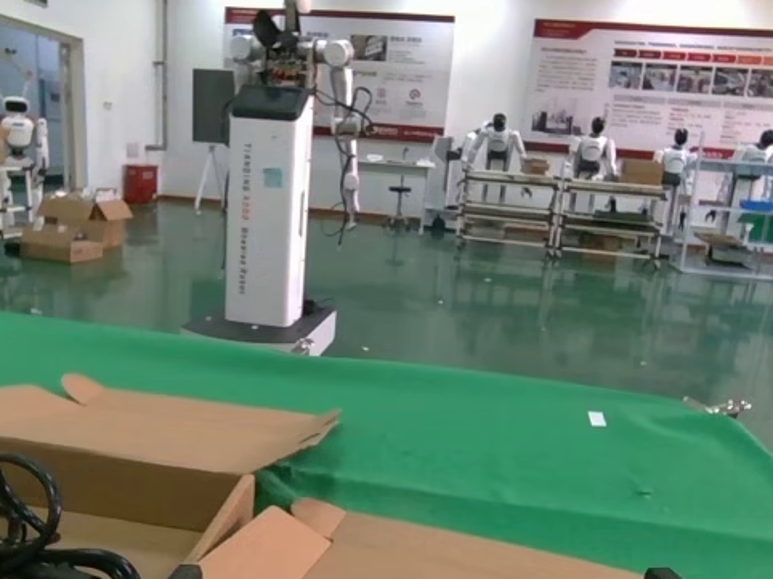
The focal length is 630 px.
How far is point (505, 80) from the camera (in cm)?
655.1
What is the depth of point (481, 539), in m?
0.462
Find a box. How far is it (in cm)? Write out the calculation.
Pixel: (637, 172)
Edge pixels: (622, 170), (662, 173)
Span in pixels = √((662 - 622)² + (173 - 170)²) = 40 px
Actual span ≈ 38.8 cm
Depth = focal length · actual span / span in pixels = 630 · 38.8 / 40 = 611.1 cm
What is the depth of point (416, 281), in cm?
479.0
